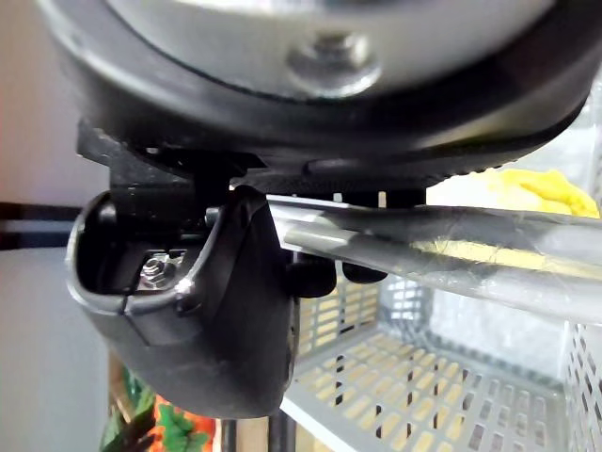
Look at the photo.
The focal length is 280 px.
For this image, determine the depth of the basket handle seen at (443,247). Report lengths in cm.
Approximately 8 cm

Find the depth of the spot at (314,359). Report lengths in cm.
Approximately 29 cm

What depth does the camera see the spot at (268,186) at? Report lengths in cm.
Approximately 9 cm

Please tell me the depth of the spot at (577,313) as seen from the camera. Report lengths in cm.
Approximately 6 cm

Please report the distance between the lens and the spot at (118,331). Report lengths in cm.
Approximately 6 cm

